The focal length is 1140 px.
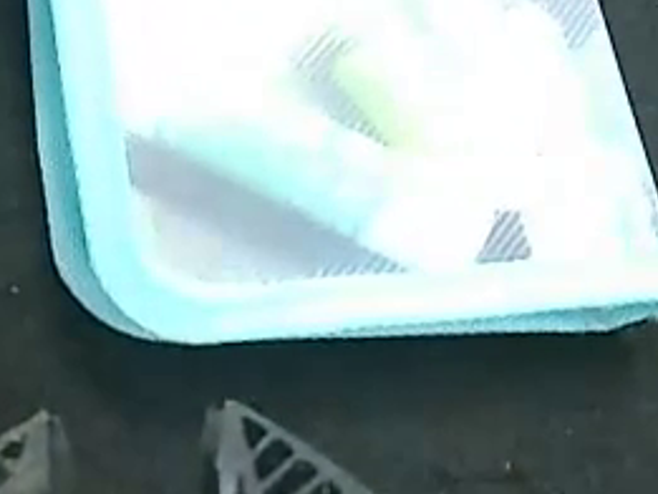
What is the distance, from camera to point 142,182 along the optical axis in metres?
0.24

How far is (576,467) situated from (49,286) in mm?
119

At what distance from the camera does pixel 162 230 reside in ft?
0.78

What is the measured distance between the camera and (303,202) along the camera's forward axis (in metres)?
0.25

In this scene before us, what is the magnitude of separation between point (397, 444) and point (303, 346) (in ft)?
0.09

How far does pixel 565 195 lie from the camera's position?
0.28 m

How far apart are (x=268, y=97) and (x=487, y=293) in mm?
65

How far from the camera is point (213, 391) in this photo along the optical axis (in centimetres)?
22.9

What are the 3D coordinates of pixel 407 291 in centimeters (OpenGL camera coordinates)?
(1.6, -0.9, -24.2)

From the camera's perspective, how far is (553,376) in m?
0.26

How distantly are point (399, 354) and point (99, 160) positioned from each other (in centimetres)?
7.6

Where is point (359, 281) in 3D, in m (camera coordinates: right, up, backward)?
(0.006, -0.007, -0.240)

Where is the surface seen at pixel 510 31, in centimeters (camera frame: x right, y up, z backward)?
(4.4, 5.3, -29.4)

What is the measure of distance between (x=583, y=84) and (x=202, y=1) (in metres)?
0.10

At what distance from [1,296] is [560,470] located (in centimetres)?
12.4

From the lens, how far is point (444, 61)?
0.28 meters

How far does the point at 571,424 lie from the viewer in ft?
0.84

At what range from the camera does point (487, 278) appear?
25.1 cm
